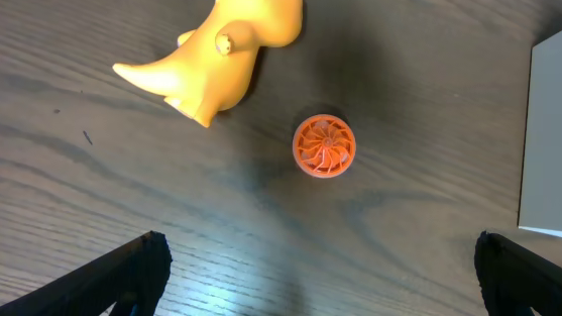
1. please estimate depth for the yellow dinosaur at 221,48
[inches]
Approx. 8.2 inches
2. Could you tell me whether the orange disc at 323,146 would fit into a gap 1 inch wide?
No
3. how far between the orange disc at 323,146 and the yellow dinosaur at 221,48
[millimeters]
Approx. 105 millimeters
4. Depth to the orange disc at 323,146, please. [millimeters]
Approx. 260 millimeters
